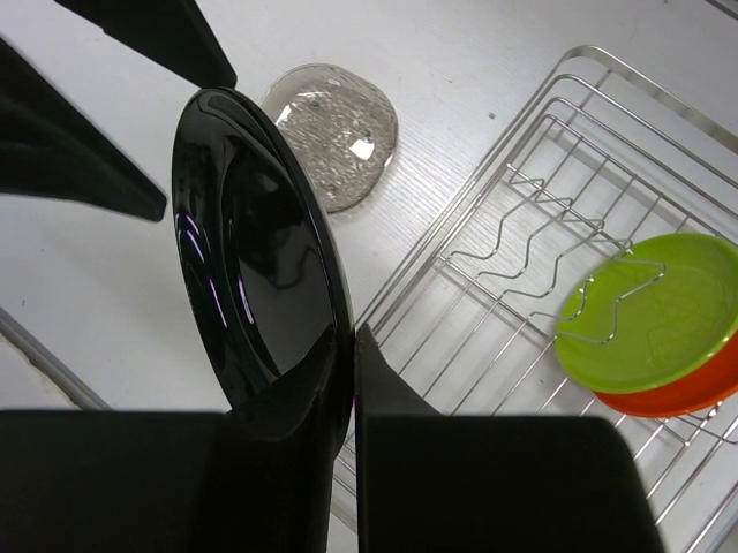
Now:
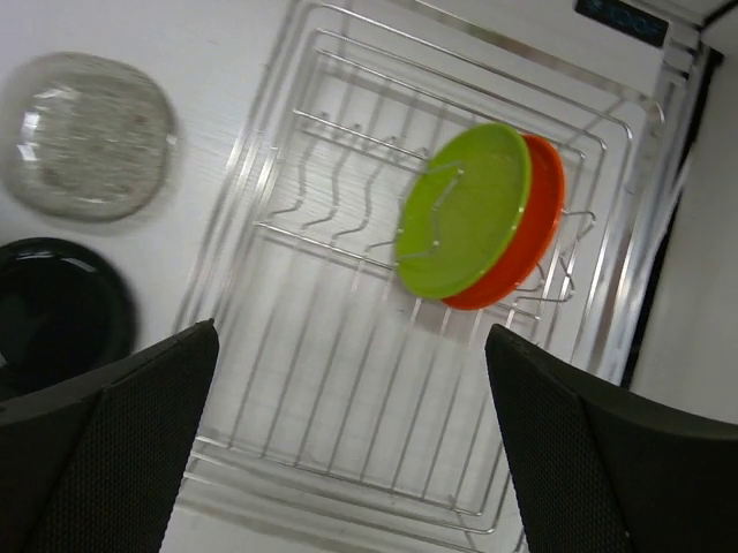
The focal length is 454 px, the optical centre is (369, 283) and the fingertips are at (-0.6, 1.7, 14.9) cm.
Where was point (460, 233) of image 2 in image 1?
[638, 334]
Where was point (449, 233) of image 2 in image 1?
[624, 329]
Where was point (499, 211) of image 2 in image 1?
[691, 329]
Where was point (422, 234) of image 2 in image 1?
[596, 320]
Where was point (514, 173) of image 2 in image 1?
[726, 301]
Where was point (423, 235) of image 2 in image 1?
[597, 322]
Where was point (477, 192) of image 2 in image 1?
[672, 302]
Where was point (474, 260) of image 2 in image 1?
[644, 368]
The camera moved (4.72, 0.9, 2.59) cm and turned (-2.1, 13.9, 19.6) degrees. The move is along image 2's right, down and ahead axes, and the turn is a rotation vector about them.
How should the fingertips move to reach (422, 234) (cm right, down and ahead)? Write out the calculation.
Same point in image 1: (596, 320)
Lens distortion: small
With the camera's turn undone = (596, 320) rotated by (2.1, -13.9, -19.6) degrees = (470, 247)
Disparity in x = 470 - 422 = 48 px
Pixels from centre = 470 - 369 = 101 px
Depth = (focal length · move right - pixels from centre · move ahead) / disparity = (454 · 4.72 - 101 · 2.59) / 48 = (2142.88 - 261.59) / 48 = 1881.29 / 48 = 39.2 cm
Right of the camera = (x - centre x) · depth / focal length = (422 - 369) · 39.2 / 454 = 4.6 cm
Down from the camera = (y - centre y) · depth / focal length = (234 - 283) · 39.2 / 454 = -4.2 cm
Offset = (right, down, depth) - fingertips = (4.6, -4.2, 39.2) - (-0.6, 1.7, 14.9) = (5.2, -5.9, 24.3) cm
Between the fingers? no
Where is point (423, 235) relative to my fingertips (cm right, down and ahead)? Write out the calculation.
Same point in image 1: (597, 322)
Lens distortion: small
With the camera's turn undone = (597, 322) rotated by (2.1, -13.9, -19.6) degrees = (471, 249)
Disparity in x = 471 - 423 = 48 px
Pixels from centre = 471 - 369 = 102 px
Depth = (focal length · move right - pixels from centre · move ahead) / disparity = (454 · 4.72 - 102 · 2.59) / 48 = (2142.88 - 264.18) / 48 = 1878.7 / 48 = 39.1 cm
Right of the camera = (x - centre x) · depth / focal length = (423 - 369) · 39.1 / 454 = 4.7 cm
Down from the camera = (y - centre y) · depth / focal length = (235 - 283) · 39.1 / 454 = -4.1 cm
Offset = (right, down, depth) - fingertips = (4.7, -4.1, 39.1) - (-0.6, 1.7, 14.9) = (5.3, -5.8, 24.2) cm
Between the fingers? no
